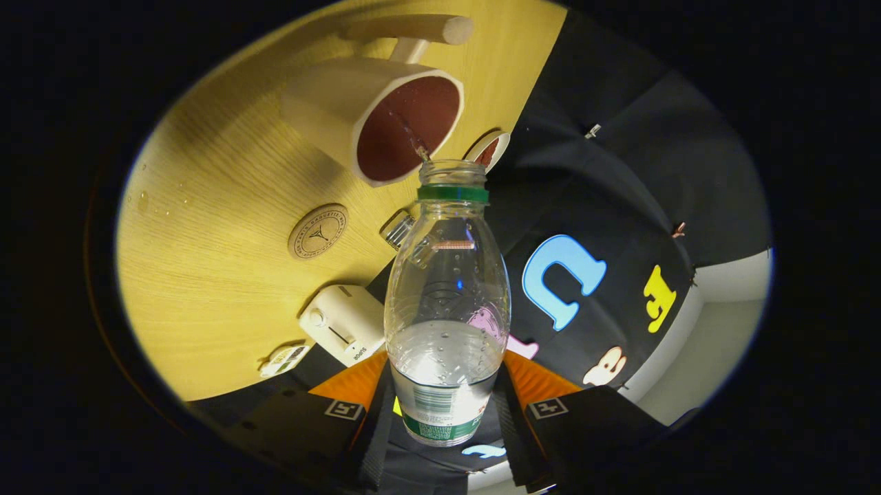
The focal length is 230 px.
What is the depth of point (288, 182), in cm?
17.2
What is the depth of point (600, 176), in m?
0.760
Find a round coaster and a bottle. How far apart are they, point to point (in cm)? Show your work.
Round coaster: pixel (318, 232), depth: about 26.3 cm
Bottle: pixel (447, 289), depth: about 8.9 cm
Gap in the image plane: about 17.8 cm
Depth gap = 26.3 - 8.9 = 17.4 cm
Distance = sqrt(gap in the image plane^2 + depth gap^2) = sqrt(17.8^2 + 17.4^2) = 24.9 cm
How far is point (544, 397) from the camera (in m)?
0.075
